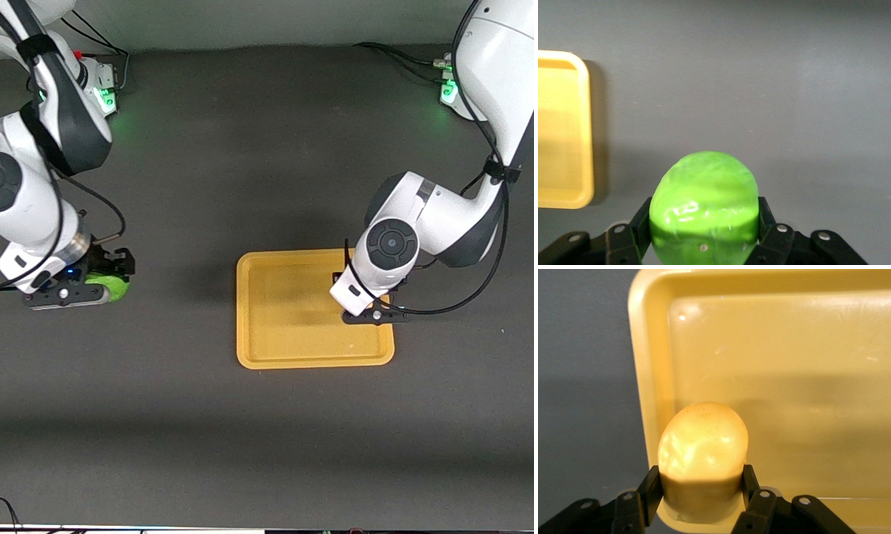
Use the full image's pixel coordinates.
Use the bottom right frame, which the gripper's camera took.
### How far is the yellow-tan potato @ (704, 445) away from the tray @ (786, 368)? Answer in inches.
4.8 in

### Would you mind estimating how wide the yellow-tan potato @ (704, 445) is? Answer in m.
0.060 m

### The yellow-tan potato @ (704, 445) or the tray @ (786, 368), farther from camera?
the tray

